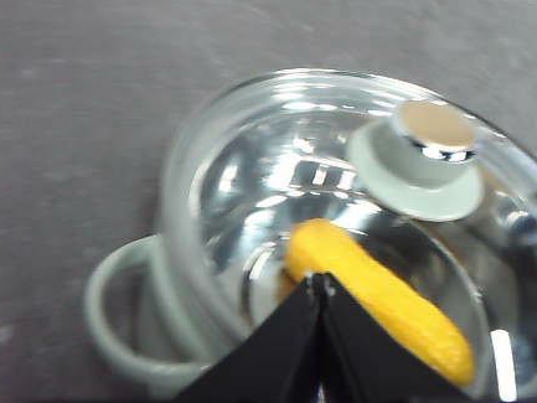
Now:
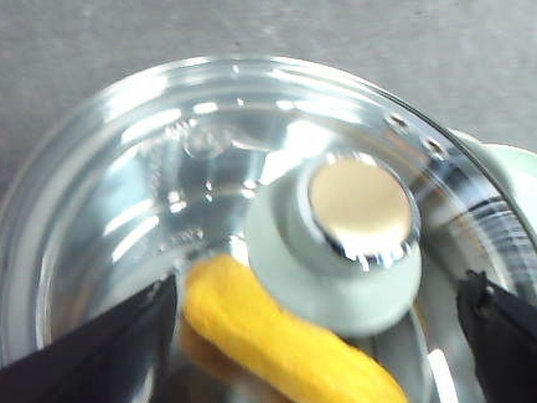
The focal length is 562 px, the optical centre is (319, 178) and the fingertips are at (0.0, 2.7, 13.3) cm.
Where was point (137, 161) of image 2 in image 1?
[270, 135]
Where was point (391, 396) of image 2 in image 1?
[452, 338]
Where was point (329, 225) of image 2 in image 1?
[414, 135]
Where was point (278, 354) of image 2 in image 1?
[359, 288]
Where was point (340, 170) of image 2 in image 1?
[424, 108]
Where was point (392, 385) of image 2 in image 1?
[454, 331]
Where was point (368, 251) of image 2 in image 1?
[442, 149]
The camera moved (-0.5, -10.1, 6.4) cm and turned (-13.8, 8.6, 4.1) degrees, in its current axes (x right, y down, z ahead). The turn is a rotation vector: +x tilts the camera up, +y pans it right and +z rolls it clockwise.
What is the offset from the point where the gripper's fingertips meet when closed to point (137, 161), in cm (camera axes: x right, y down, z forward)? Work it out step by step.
Match in image 1: (270, 135)
Lens distortion: small
With the camera's turn undone = (270, 135) rotated by (13.8, -8.6, -4.1) degrees = (170, -3)
Disparity in y = -3 - 161 = -164 px
Pixels from centre = -3 - 178 = -181 px
Depth = (focal length * move down - pixels from centre * move ahead) / disparity = (562 * (-10.1) - (-181) * 6.4) / (-164) = (-5676.2 - (-1158.4)) / (-164) = -4517.8 / (-164) = 27.5 cm
Right of the camera = (x - centre x) * depth / focal length = (137 - 319) * 27.5 / 562 = -8.9 cm
Down from the camera = (y - centre y) * depth / focal length = (161 - 178) * 27.5 / 562 = -0.8 cm
Offset = (right, down, depth) - fingertips = (-8.9, -0.8, 27.5) - (0.0, 2.7, 13.3) = (-8.9, -3.5, 14.2) cm
Would the fingertips close on that exact spot? no
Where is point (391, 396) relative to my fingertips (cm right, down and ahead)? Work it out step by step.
Match in image 1: (452, 338)
Lens distortion: small
With the camera's turn undone = (452, 338) rotated by (13.8, -8.6, -4.1) degrees = (368, 190)
Disparity in y = 190 - 396 = -206 px
Pixels from centre = 190 - 178 = 12 px
Depth = (focal length * move down - pixels from centre * move ahead) / disparity = (562 * (-10.1) - 12 * 6.4) / (-206) = (-5676.2 - 76.8) / (-206) = -5753 / (-206) = 27.9 cm
Right of the camera = (x - centre x) * depth / focal length = (391 - 319) * 27.9 / 562 = 3.6 cm
Down from the camera = (y - centre y) * depth / focal length = (396 - 178) * 27.9 / 562 = 10.8 cm
Offset = (right, down, depth) - fingertips = (3.6, 10.8, 27.9) - (0.0, 2.7, 13.3) = (3.6, 8.1, 14.6) cm
Would the fingertips close on that exact spot? no
